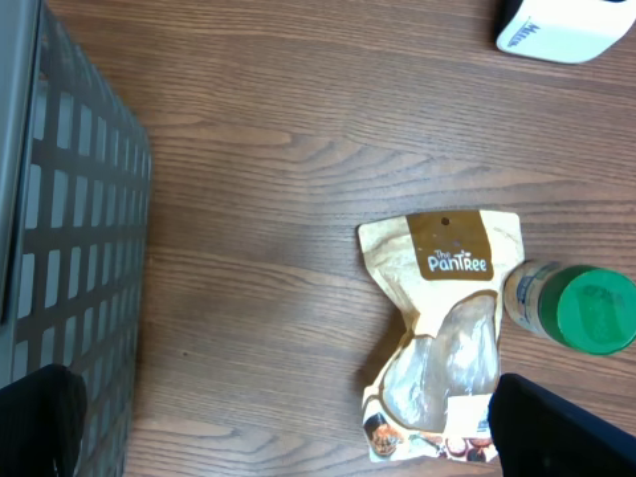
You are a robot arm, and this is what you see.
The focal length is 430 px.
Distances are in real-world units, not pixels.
* **Distance (the spot at (69,184), the spot at (482,425)):** 0.38m.
* **the spot at (482,425) depth beyond the spot at (69,184):** 0.21m.
* **the spot at (525,351) ↔ the spot at (277,86) distance:** 0.34m.
* **less depth (the spot at (93,80) vs the spot at (541,270)):** The spot at (93,80).
* **the spot at (277,86) z-depth:** 0.40m.
* **the spot at (57,153) camera distance:** 0.17m.
* **the spot at (525,351) distance to camera:** 0.42m.
